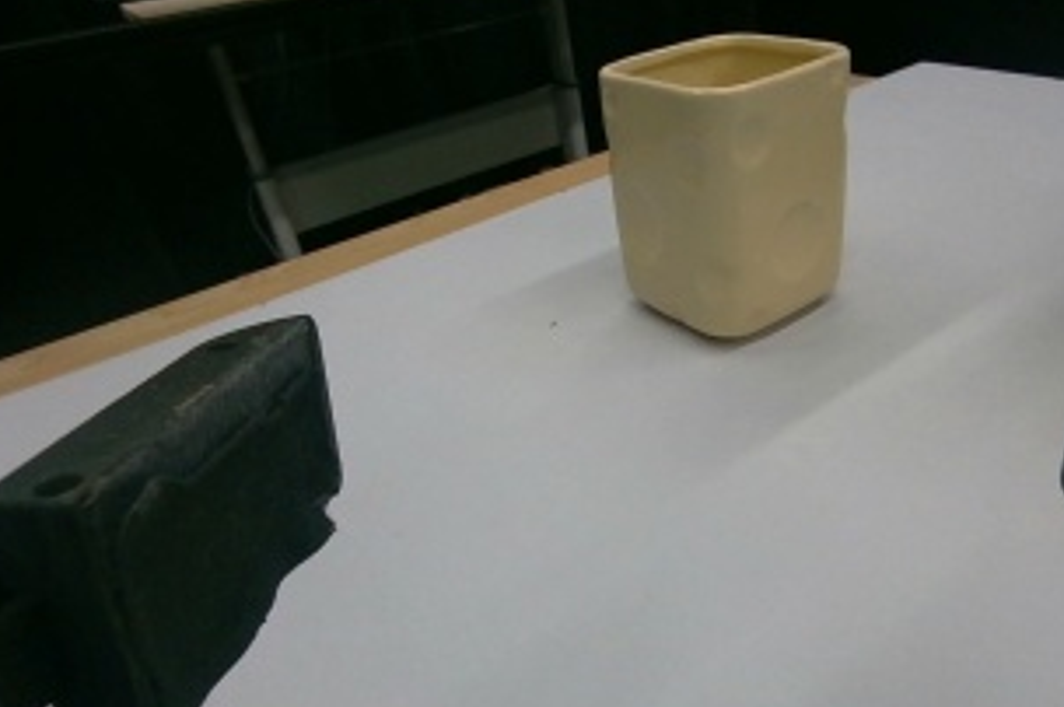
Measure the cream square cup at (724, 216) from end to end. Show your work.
Physical size ≈ 13.9 cm
Edges: (724, 36), (724, 337)
Apparent size = 337 - 36 = 301 px
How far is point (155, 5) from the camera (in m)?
1.11
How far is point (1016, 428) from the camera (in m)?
0.27
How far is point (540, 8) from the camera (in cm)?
176.7
